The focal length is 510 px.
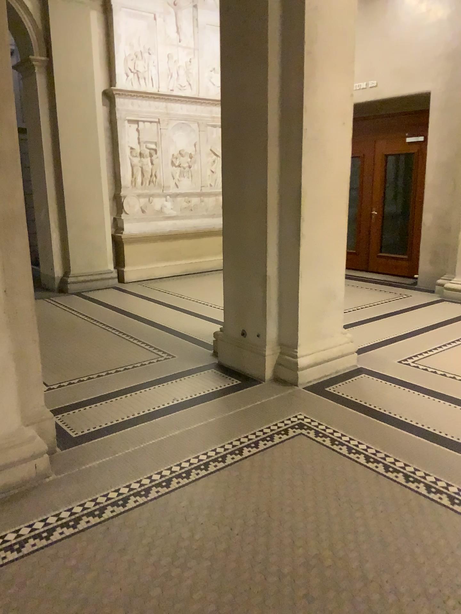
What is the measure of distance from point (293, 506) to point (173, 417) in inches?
46.9

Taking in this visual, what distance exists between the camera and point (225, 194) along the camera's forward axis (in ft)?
13.2

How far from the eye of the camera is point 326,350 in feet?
13.7

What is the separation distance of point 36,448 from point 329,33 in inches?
130

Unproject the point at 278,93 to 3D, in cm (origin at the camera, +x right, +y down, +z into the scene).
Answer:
(35, -148, 366)

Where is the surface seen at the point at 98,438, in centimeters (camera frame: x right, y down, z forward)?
(-80, 85, 312)

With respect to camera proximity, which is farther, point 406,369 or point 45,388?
point 406,369

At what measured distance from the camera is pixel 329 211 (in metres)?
3.87

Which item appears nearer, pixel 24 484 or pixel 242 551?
pixel 242 551

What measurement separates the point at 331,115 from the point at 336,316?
157cm

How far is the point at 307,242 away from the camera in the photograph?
3887 mm

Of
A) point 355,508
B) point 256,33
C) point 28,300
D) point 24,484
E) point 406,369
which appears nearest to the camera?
point 355,508

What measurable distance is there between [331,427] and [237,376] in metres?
1.05

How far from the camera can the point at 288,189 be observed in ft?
12.5

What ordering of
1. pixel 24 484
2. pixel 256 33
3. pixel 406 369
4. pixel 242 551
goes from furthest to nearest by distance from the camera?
pixel 406 369, pixel 256 33, pixel 24 484, pixel 242 551

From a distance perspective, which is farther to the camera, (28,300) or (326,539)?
(28,300)

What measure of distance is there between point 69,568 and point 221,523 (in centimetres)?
67

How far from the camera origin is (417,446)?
2986 millimetres

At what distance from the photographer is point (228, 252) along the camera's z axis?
4160mm

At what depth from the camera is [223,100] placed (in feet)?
12.6

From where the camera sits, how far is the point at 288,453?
294 centimetres

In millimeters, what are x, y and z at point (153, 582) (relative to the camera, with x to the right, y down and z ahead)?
(-297, 1108, 2002)

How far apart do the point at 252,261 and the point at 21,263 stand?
6.01 ft
